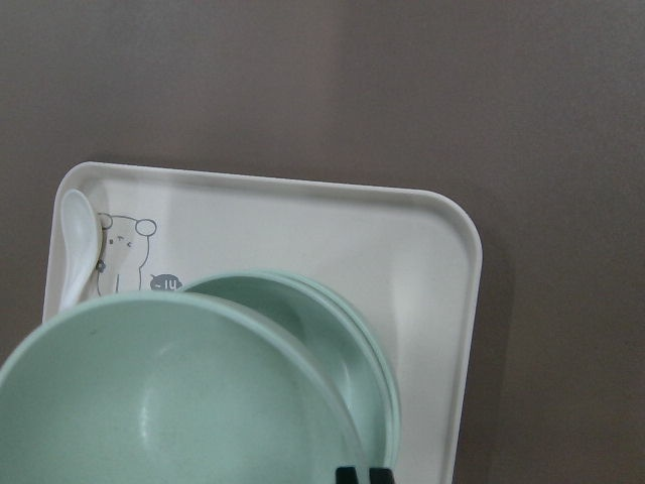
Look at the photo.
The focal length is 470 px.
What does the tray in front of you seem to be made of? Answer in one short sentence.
It seems to be made of plastic.
How much distance separates the camera from the nested bowls at column 343, row 344?
Around 252 mm.
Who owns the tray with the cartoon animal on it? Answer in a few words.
I can't tell from the photo.
Of pixel column 50, row 142 and pixel column 36, row 451, which lies nearer to the camera?
Pixel column 36, row 451.
Are the camera and the held bowl at column 170, row 402 more than 400 mm apart? Write 1 for yes and 0 for no.
0
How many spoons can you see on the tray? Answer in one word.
One
Which is farther out, pixel column 13, row 214 or pixel column 343, row 337?
Pixel column 13, row 214.
